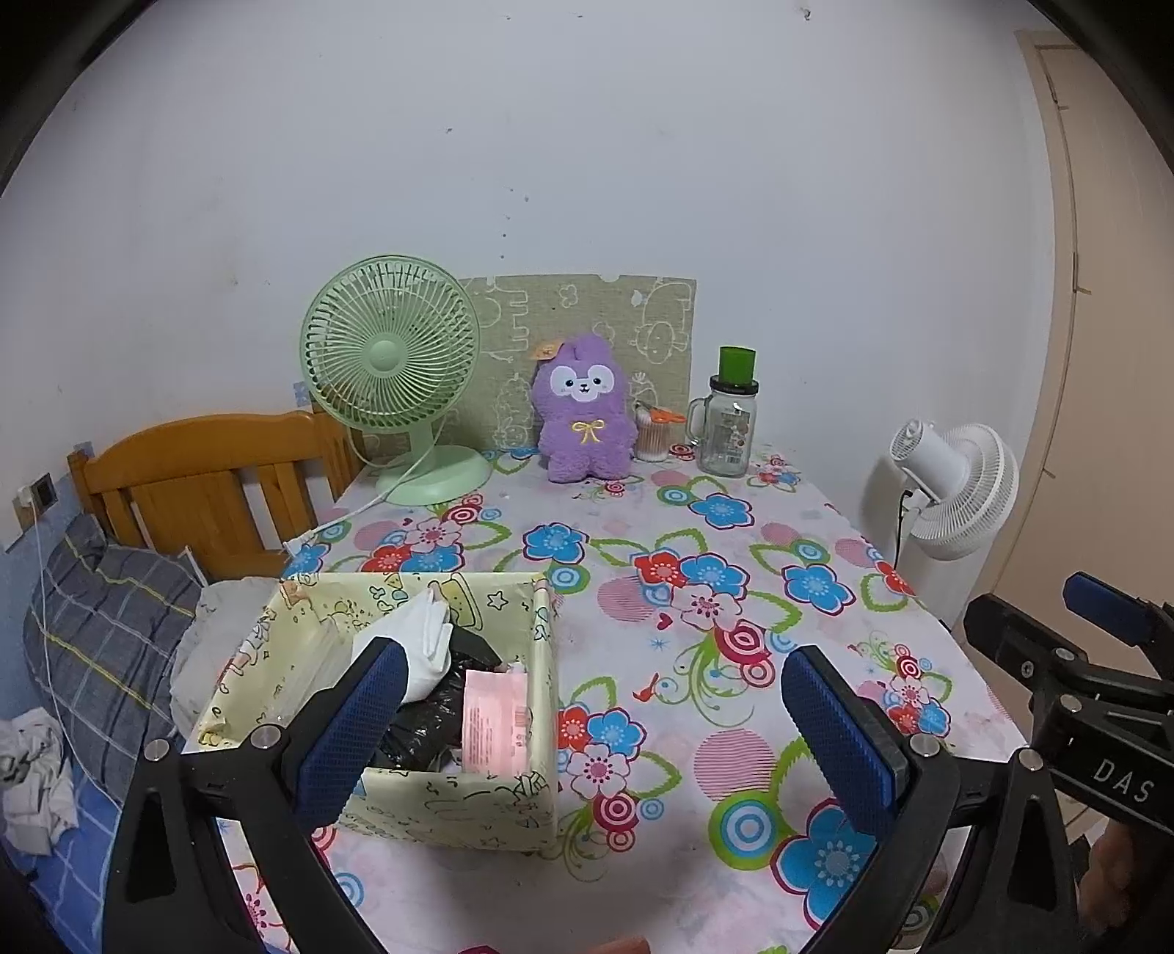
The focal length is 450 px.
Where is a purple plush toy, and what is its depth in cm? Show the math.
Position in the image: (582, 418)
Endpoints: (541, 415), (626, 403)
Size in the image = sqrt((626 - 541)**2 + (415 - 403)**2) = 86 px
Physical size ~ 12.2 cm
Depth = focal length * physical size / size in the image = 450 * 12.2 / 86 = 63.8 cm
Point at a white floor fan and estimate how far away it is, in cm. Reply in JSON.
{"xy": [954, 487], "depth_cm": 64.7}
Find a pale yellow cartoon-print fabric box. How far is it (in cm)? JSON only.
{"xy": [543, 734], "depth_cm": 18.8}
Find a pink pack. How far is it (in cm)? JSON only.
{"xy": [495, 722], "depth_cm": 23.5}
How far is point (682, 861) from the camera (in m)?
0.203
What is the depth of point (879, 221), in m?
0.583
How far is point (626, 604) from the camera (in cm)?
41.1
